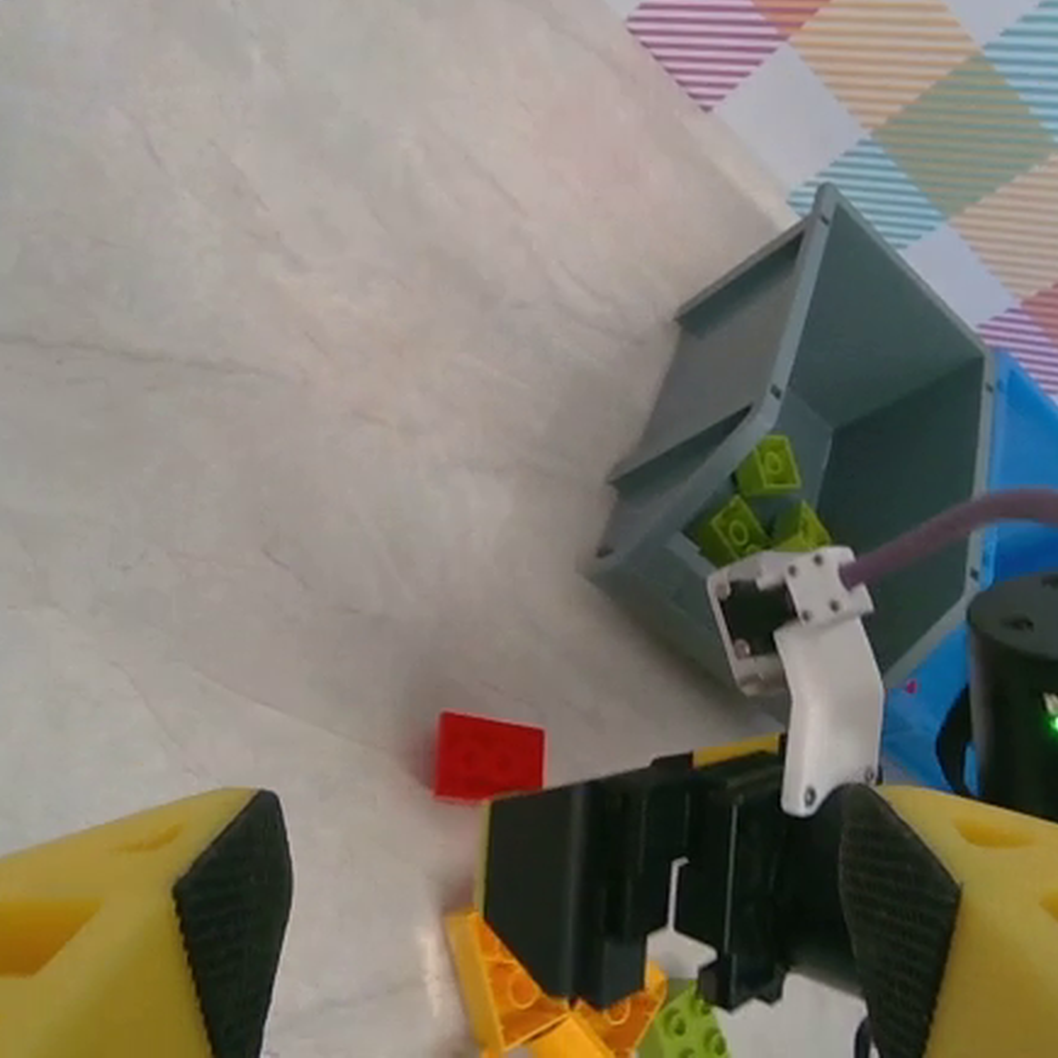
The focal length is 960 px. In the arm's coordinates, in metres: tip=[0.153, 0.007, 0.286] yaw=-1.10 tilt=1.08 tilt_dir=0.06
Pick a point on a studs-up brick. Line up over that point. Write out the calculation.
Studs-up brick: at (487, 760)
Going straight down, the gripper lands at: (25, 932)
Offset right in the picture ≈ 0.147 m
Offset up in the picture ≈ 0.064 m
Picture right, in the arm's axes = (cos(yaw), sin(yaw)) = (cos(-1.10), sin(-1.10)) = (0.454, -0.891)
Picture up, in the arm's axes = (-sin(yaw), cos(yaw)) = (0.891, 0.454)
Move = offset right · picture right + offset up · picture up = 0.147 · (0.454, -0.891) + 0.064 · (0.891, 0.454) = (0.124, -0.102) m
Goal = tip + move = (0.153, 0.007) + (0.124, -0.102) = (0.277, -0.095) m
Length of the move = √(0.124² + (-0.102)²) = 0.161 m
Lined up before moving (within 0.02 m)? 0.161 ≥ 0.02, so no
